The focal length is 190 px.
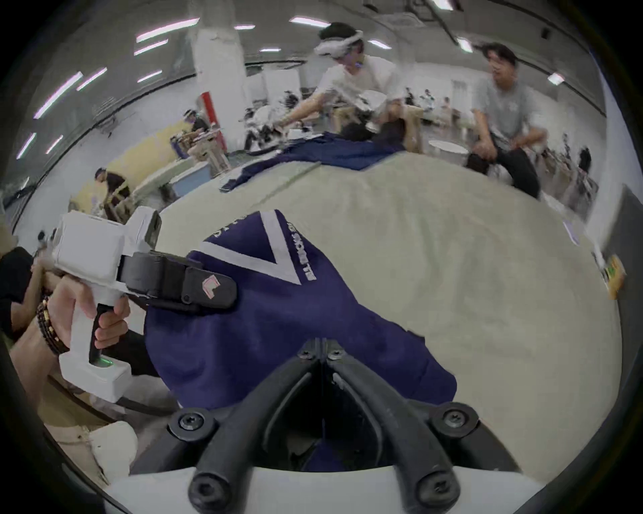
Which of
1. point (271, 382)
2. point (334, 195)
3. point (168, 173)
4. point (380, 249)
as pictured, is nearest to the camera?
point (271, 382)

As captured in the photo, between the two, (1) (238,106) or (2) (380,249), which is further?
(1) (238,106)

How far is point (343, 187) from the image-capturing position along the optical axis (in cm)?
52.8

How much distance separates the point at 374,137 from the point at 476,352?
115.6 centimetres

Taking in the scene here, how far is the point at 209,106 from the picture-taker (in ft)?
8.904

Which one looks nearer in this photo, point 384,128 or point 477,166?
point 477,166

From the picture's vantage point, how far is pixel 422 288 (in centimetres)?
26.5

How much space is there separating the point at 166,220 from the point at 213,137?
9.763 ft

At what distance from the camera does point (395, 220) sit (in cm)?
39.0

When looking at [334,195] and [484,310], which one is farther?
[334,195]

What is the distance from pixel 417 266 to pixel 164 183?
3256 mm

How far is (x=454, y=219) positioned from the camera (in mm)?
373

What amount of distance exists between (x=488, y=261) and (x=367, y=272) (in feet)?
0.816

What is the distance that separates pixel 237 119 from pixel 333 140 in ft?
11.951

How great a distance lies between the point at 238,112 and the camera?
9.926 ft

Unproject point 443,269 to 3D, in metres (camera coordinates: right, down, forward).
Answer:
(0.207, 0.021, 0.282)

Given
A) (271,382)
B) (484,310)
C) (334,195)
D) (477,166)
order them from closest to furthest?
1. (271,382)
2. (484,310)
3. (334,195)
4. (477,166)

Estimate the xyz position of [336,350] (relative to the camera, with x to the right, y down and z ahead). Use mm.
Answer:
(7, 44, 83)

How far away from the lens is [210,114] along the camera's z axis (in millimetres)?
2834

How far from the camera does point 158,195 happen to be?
207.1 cm

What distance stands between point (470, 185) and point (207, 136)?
3031mm

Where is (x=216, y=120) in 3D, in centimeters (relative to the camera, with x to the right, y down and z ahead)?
(-223.5, -292.9, 296.4)

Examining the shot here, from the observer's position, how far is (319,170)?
65.6 centimetres
